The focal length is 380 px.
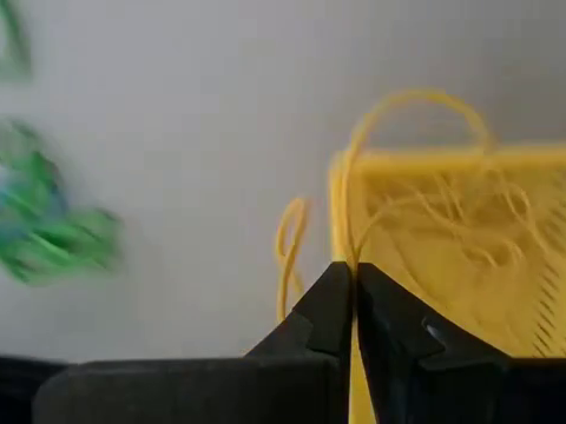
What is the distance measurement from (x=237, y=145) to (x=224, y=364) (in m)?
0.176

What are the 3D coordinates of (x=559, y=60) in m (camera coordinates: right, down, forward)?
(0.127, -0.070, 0.164)

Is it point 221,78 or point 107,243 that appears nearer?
point 221,78

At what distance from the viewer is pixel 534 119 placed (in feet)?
0.569

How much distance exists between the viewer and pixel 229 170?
20.9cm

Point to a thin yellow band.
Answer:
(409,112)

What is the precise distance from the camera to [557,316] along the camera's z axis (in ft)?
0.558

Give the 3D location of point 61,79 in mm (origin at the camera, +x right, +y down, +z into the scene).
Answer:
(-115, -69, 210)

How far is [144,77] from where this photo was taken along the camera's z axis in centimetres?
20.2

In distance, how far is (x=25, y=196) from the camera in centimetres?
23.1

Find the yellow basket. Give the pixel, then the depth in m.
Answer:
(527, 236), 0.175 m

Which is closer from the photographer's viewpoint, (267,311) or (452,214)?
(452,214)

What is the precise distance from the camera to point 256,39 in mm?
186

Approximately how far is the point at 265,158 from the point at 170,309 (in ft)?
0.381

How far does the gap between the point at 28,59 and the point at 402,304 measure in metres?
0.228

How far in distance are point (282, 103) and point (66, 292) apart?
0.182 meters

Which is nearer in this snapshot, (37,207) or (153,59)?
(153,59)

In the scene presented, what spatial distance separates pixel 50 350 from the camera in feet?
0.882

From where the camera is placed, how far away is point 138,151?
0.706 feet
